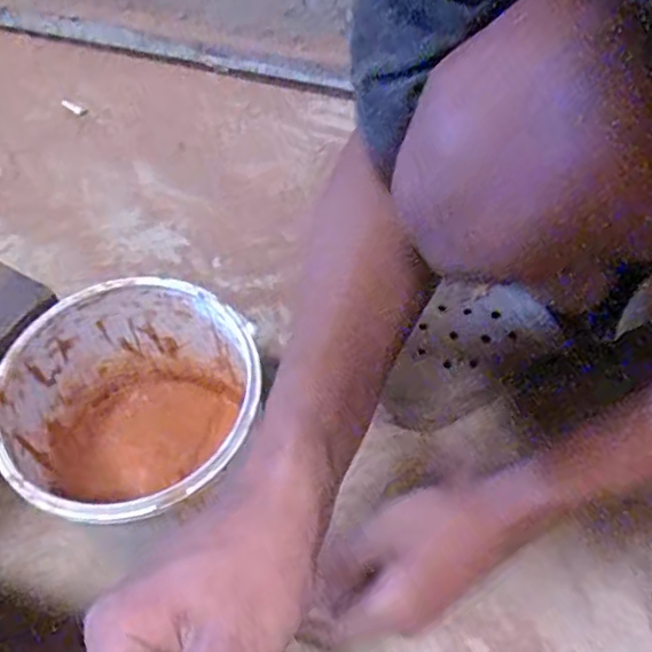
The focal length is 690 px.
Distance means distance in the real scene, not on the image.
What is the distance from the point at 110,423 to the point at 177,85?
49.8cm

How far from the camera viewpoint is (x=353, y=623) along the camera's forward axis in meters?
0.379

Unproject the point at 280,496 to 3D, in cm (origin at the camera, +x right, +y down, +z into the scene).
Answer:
(-1.8, 6.6, 26.9)

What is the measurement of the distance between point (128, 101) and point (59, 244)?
24.8cm

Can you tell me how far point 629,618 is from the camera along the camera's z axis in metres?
0.555

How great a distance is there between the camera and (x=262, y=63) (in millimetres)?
899

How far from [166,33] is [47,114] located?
21.0cm

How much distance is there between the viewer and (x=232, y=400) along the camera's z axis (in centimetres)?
63.1

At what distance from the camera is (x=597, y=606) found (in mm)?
561

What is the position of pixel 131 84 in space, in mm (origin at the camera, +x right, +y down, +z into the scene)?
(-257, -319, 898)

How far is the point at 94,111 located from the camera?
909 mm

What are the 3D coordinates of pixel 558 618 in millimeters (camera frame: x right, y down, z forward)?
(182, 229, 556)

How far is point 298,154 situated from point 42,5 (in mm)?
436

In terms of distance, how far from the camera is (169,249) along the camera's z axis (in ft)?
2.486

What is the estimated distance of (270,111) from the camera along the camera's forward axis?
0.884 metres

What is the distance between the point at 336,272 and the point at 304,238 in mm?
58

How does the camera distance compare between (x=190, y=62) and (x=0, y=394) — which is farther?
(x=190, y=62)

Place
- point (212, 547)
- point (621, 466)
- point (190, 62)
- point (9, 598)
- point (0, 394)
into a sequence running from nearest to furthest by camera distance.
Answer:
1. point (212, 547)
2. point (621, 466)
3. point (0, 394)
4. point (9, 598)
5. point (190, 62)

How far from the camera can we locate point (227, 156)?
0.844 metres

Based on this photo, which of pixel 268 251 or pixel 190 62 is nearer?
pixel 268 251

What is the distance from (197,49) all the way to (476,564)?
75.0 centimetres

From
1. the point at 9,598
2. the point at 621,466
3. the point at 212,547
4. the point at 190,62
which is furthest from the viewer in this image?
the point at 190,62
